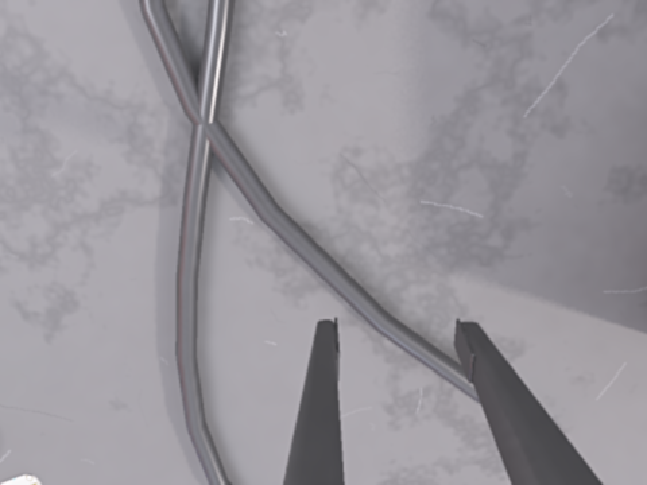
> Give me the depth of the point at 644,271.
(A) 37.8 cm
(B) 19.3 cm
B
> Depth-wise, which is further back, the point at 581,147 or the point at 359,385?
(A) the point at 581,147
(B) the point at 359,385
B
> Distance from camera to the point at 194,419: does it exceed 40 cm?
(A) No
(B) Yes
A
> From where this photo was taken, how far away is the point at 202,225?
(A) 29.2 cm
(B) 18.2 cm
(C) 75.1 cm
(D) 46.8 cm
B
